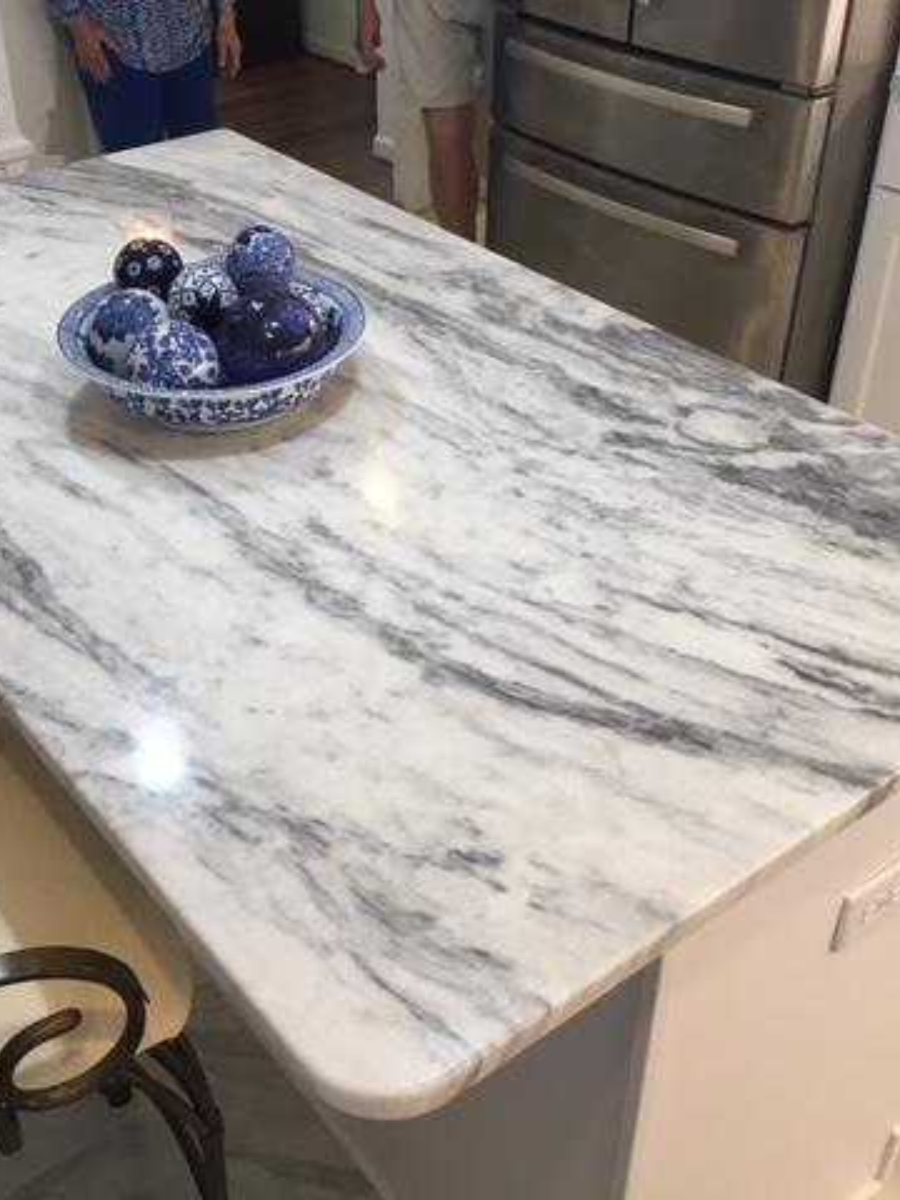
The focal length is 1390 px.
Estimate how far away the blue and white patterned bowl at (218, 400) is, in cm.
130.4
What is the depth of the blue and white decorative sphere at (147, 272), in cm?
145.9
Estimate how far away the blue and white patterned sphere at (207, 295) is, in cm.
136.0
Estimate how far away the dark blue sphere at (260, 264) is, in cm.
141.1
